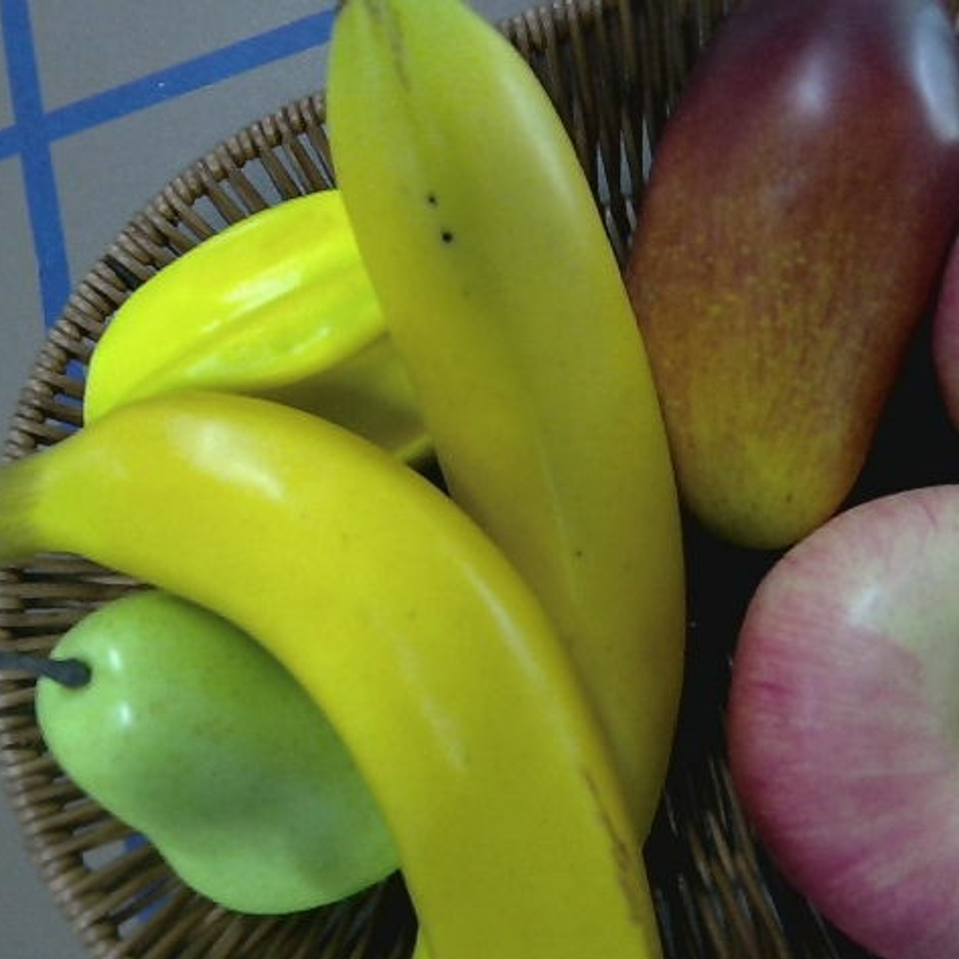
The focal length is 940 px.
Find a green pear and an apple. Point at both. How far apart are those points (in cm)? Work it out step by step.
Green pear: pixel (191, 734), depth ≈ 15.5 cm
Apple: pixel (925, 724), depth ≈ 14.4 cm
Gap in the image plane ≈ 11.7 cm
Depth gap = 15.5 - 14.4 = 1.1 cm
Distance = sqrt(gap in the image plane^2 + depth gap^2) = sqrt(11.7^2 + 1.1^2) = 11.8 cm
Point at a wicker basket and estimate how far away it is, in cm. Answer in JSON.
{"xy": [615, 59], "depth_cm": 21.9}
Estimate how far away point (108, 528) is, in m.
0.16
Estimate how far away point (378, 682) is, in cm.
14.0
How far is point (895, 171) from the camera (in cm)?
16.3
